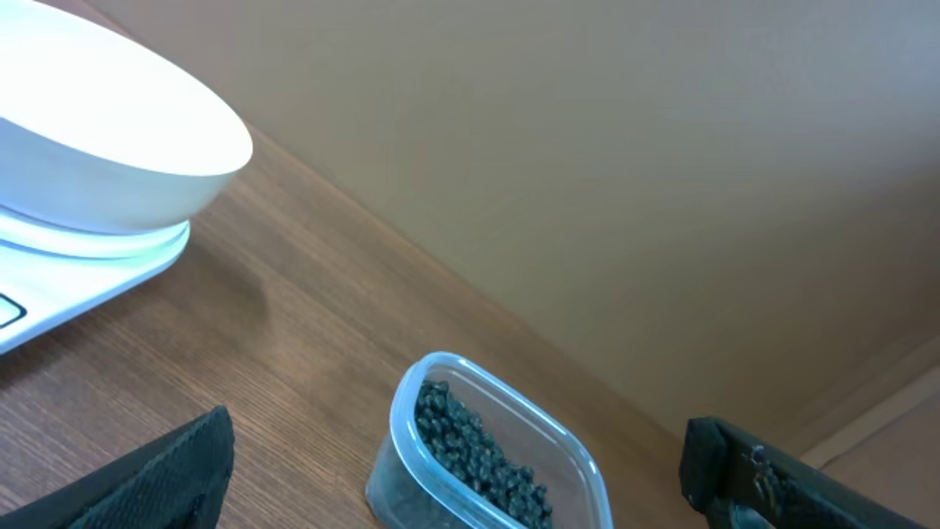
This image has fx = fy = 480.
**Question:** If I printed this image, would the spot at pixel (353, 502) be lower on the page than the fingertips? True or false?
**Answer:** True.

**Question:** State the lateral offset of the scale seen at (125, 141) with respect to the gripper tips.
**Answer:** Maybe 24.5 cm left.

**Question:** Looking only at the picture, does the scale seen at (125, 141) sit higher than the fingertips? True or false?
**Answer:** True.

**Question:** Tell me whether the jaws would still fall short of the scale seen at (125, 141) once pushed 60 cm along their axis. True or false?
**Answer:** false

